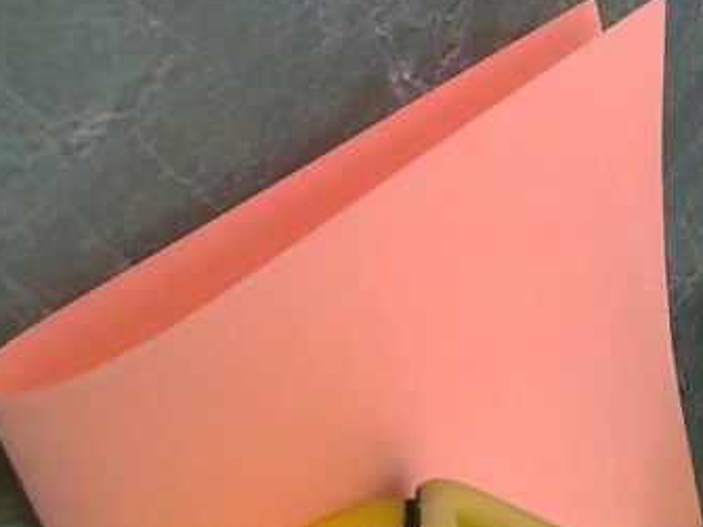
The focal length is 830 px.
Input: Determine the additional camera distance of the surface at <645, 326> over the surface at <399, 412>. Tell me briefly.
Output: It's 3.7 centimetres farther away.
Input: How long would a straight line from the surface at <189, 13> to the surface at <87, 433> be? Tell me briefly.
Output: approx 3.7 centimetres
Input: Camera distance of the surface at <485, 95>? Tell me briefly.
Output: 9.9 centimetres, roughly.
